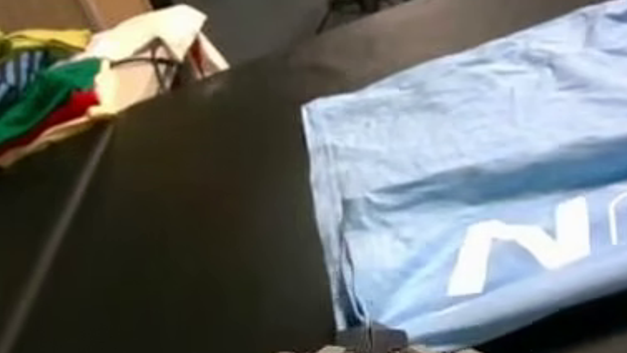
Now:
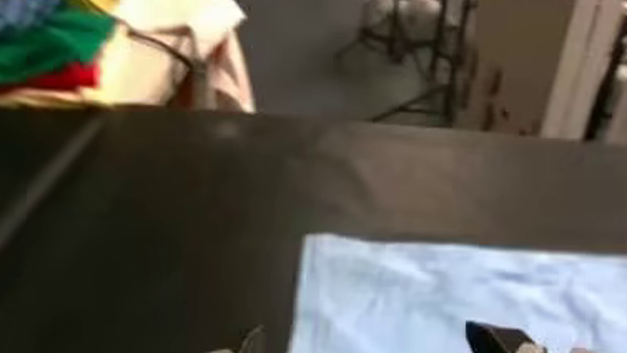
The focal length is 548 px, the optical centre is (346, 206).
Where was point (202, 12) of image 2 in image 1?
[166, 24]
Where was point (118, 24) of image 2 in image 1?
[100, 60]
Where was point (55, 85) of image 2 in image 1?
[67, 116]
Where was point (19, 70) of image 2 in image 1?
[34, 116]
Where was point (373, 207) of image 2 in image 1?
[347, 77]
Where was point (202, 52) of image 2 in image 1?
[179, 54]
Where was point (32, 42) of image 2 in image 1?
[34, 90]
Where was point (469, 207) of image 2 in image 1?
[428, 42]
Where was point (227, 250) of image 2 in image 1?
[238, 152]
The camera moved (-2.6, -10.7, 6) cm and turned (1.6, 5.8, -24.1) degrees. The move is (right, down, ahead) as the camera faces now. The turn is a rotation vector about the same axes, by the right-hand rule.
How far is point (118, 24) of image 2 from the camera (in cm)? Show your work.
In image 1: (100, 60)
Lens distortion: small
Without the rotation = (100, 60) rotated by (-1.6, -5.8, 24.1) degrees = (117, -33)
Disparity in y = -33 - 24 = -57 px
Pixels from centre = -33 - 206 = -239 px
Depth = (focal length * move down - pixels from centre * move ahead) / disparity = (548 * (-10.7) - (-239) * 6) / (-57) = (-5863.6 - (-1434)) / (-57) = -4429.6 / (-57) = 77.7 cm
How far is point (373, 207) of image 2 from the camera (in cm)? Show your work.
In image 1: (347, 77)
Lens distortion: small
Without the rotation = (347, 77) rotated by (-1.6, -5.8, 24.1) degrees = (342, 93)
Disparity in y = 93 - 207 = -114 px
Pixels from centre = 93 - 206 = -113 px
Depth = (focal length * move down - pixels from centre * move ahead) / disparity = (548 * (-10.7) - (-113) * 6) / (-114) = (-5863.6 - (-678)) / (-114) = -5185.6 / (-114) = 45.5 cm
